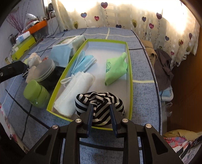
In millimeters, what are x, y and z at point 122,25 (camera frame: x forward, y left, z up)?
(468, -171, 484)

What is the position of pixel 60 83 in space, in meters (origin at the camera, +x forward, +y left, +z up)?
(0.158, 0.091, 0.005)

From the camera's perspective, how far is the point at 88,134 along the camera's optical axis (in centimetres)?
6.6

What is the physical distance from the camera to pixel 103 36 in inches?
13.82

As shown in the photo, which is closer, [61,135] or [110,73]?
[61,135]

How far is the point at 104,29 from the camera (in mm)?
428

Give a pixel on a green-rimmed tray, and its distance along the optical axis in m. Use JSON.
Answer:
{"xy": [130, 70], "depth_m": 0.164}

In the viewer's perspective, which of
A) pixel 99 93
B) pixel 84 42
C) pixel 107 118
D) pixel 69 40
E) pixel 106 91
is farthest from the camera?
pixel 84 42

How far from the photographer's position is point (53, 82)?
0.173 metres

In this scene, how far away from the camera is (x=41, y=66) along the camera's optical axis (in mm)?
160

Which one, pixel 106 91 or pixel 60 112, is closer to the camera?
pixel 60 112

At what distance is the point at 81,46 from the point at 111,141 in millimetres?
277

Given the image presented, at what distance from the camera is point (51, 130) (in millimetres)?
57

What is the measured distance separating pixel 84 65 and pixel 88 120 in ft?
0.479

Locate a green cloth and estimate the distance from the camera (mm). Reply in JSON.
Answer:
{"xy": [115, 68], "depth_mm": 175}

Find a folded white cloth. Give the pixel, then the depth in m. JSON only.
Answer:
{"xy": [75, 90], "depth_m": 0.147}

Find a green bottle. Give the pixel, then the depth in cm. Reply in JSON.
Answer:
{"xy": [36, 94], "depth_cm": 12.2}

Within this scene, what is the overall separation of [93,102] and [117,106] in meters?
0.042

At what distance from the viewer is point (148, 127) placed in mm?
60

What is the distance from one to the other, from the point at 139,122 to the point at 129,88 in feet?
0.245

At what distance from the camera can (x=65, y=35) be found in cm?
42.8
